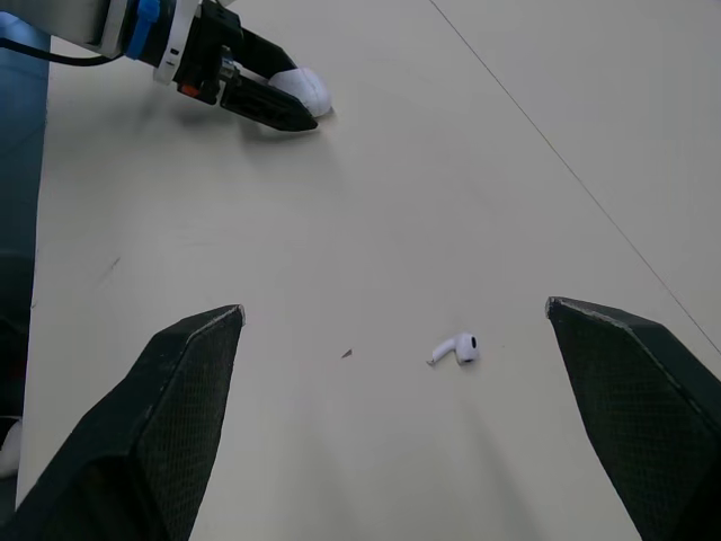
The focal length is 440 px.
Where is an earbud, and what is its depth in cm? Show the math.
Position in the image: (464, 343)
Opposite edges: (436, 348), (478, 348)
Size in pixels = 478 − 436 = 42 px
Physical size ≈ 2.3 cm
Distance = focal length × physical size / size in pixels = 440 × 2.3 / 42 = 24.1 cm
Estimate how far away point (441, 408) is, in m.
0.23
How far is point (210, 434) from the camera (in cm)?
8.1
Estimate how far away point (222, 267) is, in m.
0.27
